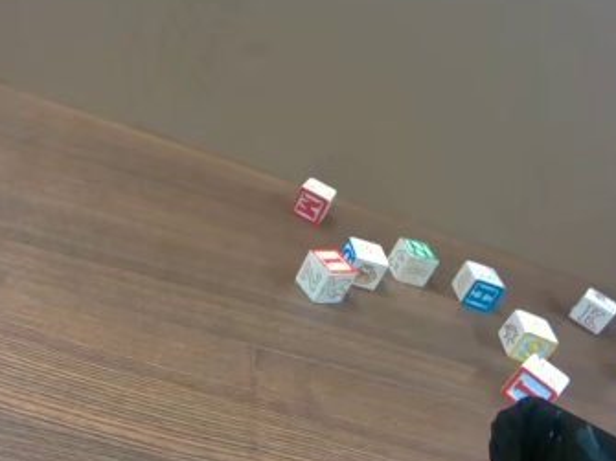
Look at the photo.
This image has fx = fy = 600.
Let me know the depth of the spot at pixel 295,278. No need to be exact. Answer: It's about 19 in away.
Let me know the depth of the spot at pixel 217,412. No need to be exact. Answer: It's about 13 in away.
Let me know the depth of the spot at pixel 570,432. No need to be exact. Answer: It's about 3 in away.
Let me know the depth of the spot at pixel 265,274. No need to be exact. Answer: It's about 18 in away.
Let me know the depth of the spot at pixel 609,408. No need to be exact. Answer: It's about 20 in away.
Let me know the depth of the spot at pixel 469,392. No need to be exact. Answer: It's about 18 in away.
